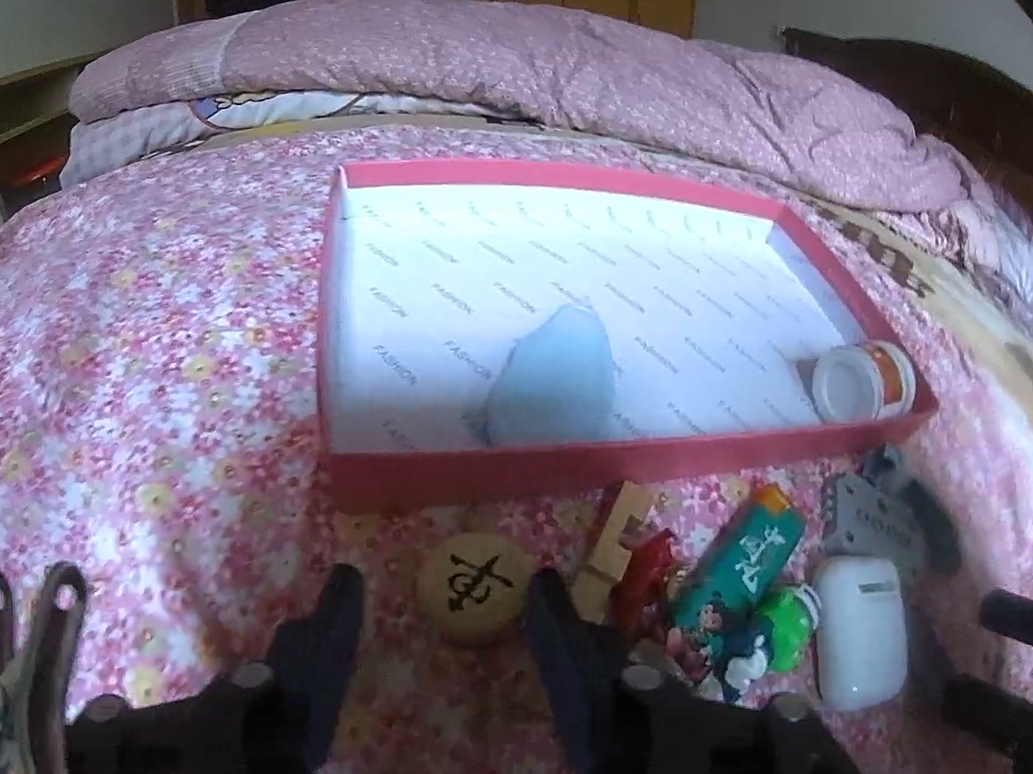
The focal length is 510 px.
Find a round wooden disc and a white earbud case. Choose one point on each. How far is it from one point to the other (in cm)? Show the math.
Round wooden disc: at (475, 598), depth ≈ 12.8 cm
White earbud case: at (860, 629), depth ≈ 11.5 cm
Offset across the image ≈ 13.0 cm
Depth offset = 12.8 - 11.5 = 1.3 cm
Distance = sqrt(offset across the image^2 + depth offset^2) = sqrt(13.0^2 + 1.3^2) = 13.1 cm
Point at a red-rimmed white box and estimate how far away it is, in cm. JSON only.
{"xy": [380, 348], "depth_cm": 18.7}
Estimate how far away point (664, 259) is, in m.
0.24
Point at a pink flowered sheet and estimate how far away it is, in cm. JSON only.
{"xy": [132, 381], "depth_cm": 17.6}
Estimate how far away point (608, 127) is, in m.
0.57
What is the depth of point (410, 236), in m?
0.23
